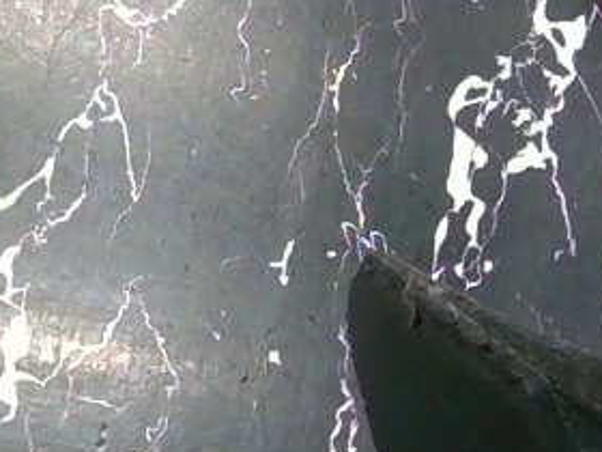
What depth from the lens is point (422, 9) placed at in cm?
36.0

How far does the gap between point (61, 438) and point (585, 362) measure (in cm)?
23.5

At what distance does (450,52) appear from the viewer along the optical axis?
1.214ft

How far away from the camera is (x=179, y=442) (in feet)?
1.092

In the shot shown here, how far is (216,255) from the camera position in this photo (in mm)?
330

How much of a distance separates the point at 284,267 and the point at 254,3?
0.311ft

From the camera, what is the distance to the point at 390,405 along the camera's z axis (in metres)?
0.137

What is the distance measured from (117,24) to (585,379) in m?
0.229

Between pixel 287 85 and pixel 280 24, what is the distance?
0.021 m

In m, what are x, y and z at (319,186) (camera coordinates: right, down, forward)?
(0.005, -0.015, 0.348)

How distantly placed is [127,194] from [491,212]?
15.3cm

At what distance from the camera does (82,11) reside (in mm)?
291

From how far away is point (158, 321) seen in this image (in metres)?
0.322

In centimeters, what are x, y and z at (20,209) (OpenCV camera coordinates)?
(-9.0, -0.5, 29.0)

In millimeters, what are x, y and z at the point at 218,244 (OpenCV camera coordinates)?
(-30, 6, 330)

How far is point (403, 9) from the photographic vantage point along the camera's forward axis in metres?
0.356

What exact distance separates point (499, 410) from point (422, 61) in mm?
273

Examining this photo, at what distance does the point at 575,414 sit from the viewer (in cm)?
9.2
